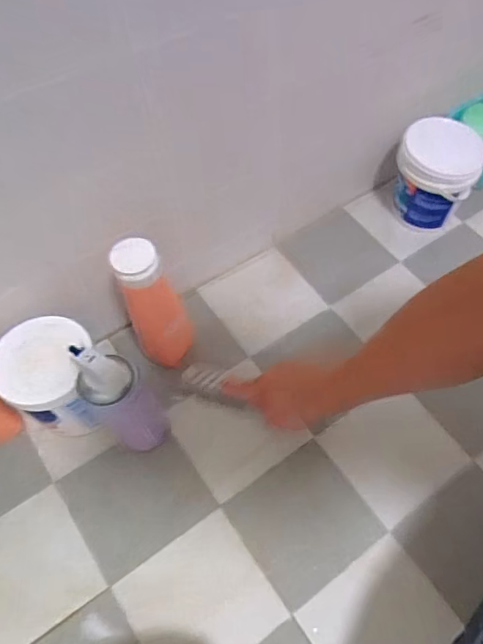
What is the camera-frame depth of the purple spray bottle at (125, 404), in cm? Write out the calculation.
Edge pixels: (76, 344), (147, 451)
Real size parallel to the image plane ≈ 15.0 cm
Size in the image = √((147 − 76)² + (451 − 344)²) = 128 px
Focal length ≈ 490 px
Distance from the camera = focal length × real size ÷ size in the image = 490 × 15.0 ÷ 128 = 57.4 cm
